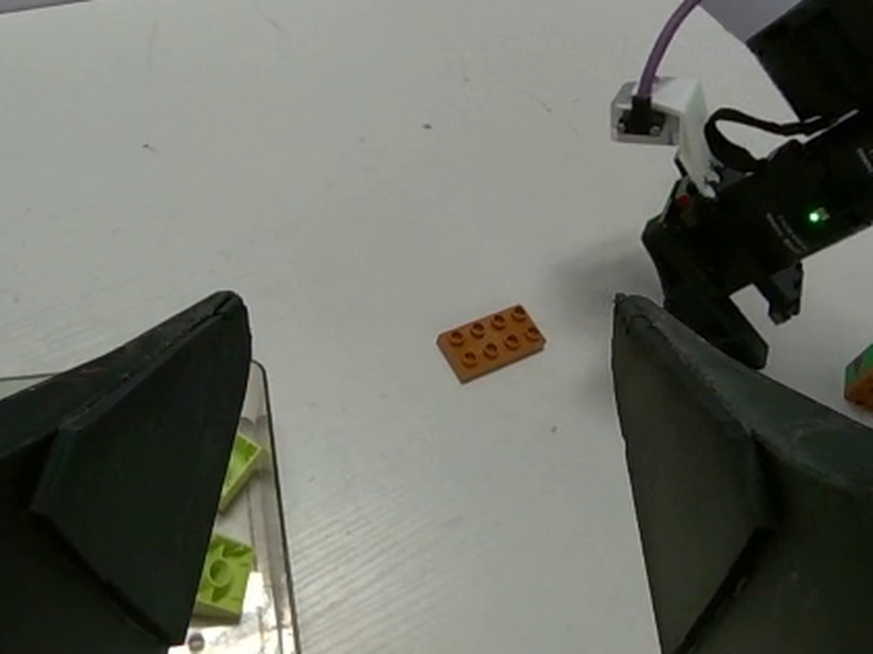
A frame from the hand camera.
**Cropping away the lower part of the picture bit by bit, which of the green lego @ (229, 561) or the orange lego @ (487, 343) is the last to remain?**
the orange lego

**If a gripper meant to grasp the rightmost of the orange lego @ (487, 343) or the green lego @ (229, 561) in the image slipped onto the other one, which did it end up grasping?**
the green lego

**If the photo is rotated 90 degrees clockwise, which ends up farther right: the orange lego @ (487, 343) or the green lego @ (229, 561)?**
the orange lego

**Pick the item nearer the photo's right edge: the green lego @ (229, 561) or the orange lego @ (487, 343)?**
the orange lego

